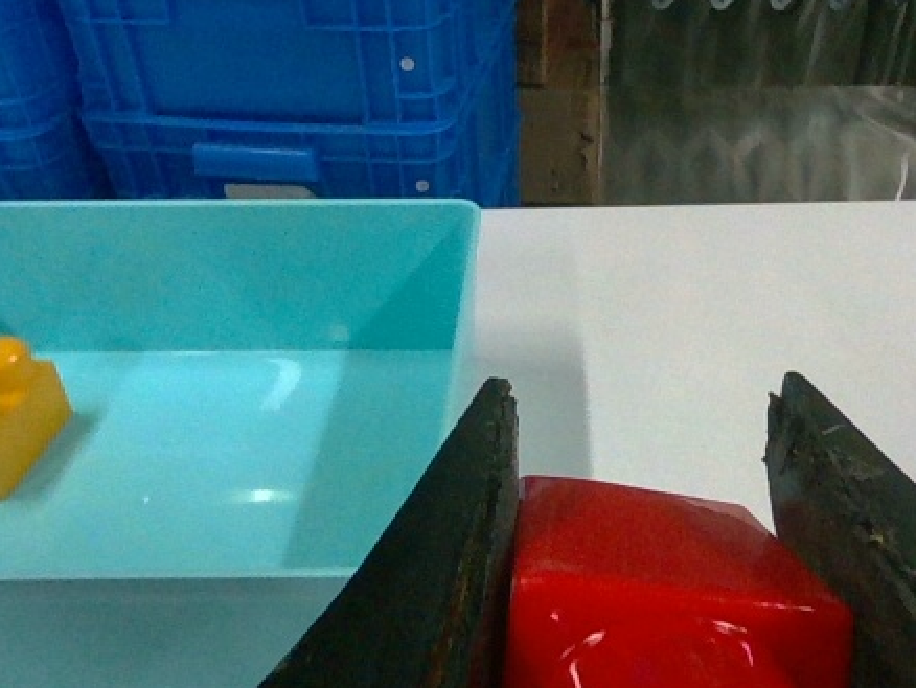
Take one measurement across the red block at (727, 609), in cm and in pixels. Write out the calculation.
Actual size ~ 3.1 cm
Endpoints: (511, 595), (849, 618)
Size in the image = sqrt((849 - 511)**2 + (618 - 595)**2) = 339 px
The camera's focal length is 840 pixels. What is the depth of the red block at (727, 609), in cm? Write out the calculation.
Depth = focal length * actual size / size in the image = 840 * 3.1 / 339 = 7.7 cm
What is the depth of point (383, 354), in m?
0.495
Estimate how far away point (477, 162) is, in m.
0.789
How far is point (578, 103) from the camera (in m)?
1.100
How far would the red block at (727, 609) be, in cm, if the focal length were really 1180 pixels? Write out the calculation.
Depth = focal length * actual size / size in the image = 1180 * 3.1 / 339 = 10.8 cm
